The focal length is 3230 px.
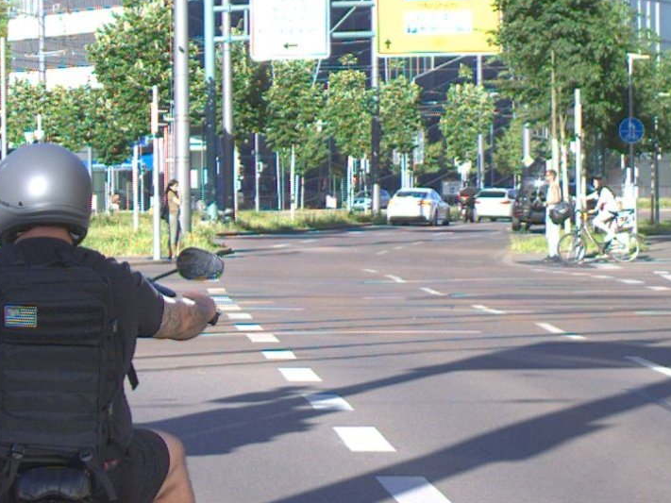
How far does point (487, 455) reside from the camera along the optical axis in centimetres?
1786

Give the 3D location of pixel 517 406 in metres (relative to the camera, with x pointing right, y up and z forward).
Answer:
(1.18, -1.00, 21.13)

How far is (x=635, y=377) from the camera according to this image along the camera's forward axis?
79.9 feet

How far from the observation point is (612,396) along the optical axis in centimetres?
2224

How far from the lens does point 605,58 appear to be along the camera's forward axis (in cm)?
7231

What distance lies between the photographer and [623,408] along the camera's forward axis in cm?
2118

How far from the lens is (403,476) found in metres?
16.5

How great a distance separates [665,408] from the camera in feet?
69.7

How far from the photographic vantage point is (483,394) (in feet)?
73.2

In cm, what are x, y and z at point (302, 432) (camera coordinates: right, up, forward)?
(-19, -105, 1896)

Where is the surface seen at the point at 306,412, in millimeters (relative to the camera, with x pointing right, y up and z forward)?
(-188, -1017, 20586)

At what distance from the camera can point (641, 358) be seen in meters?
26.8
